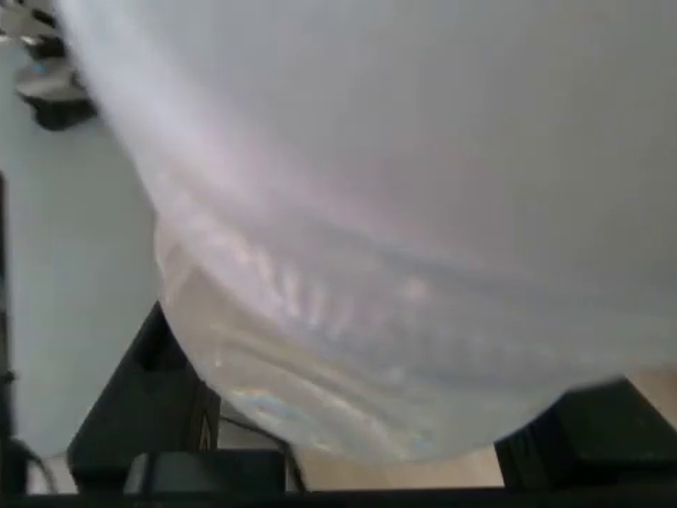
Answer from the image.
Point 69,170 or point 113,294, farther from camera? Answer in a sentence. It would be point 69,170.
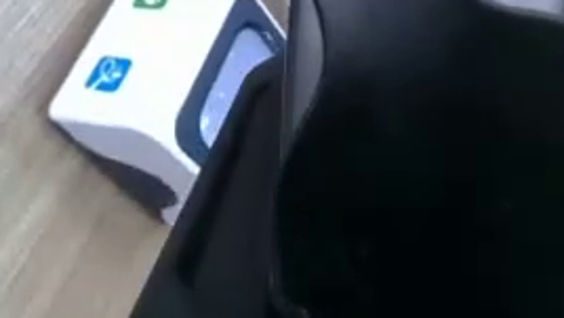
Point 123,234 or point 64,30, farther from camera? Answer in a sentence. It would be point 123,234.
